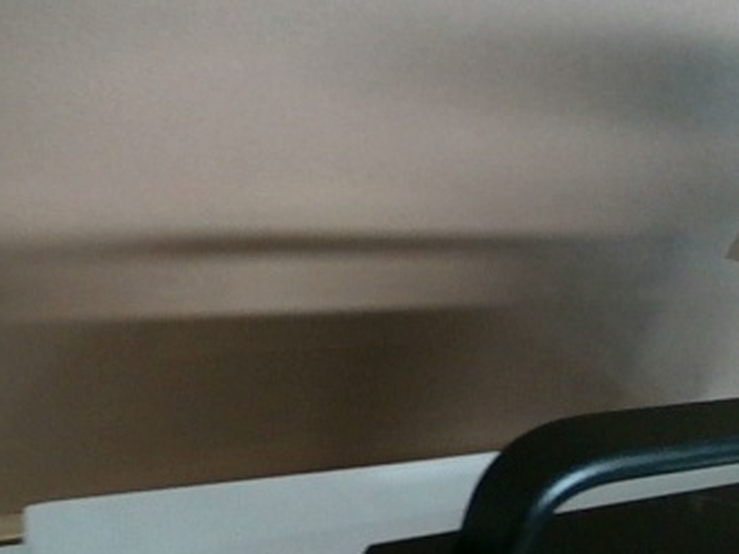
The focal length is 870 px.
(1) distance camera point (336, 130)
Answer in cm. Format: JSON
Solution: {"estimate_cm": 28.3}
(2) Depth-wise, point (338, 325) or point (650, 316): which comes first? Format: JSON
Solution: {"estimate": "point (338, 325)"}
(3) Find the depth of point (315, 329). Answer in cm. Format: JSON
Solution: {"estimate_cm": 31.7}
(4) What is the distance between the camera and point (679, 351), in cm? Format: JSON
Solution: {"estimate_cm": 41.6}
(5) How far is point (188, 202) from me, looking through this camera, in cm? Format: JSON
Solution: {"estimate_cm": 27.1}
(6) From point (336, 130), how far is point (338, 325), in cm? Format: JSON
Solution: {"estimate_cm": 7.5}
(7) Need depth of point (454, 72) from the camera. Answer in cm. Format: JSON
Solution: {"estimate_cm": 29.4}
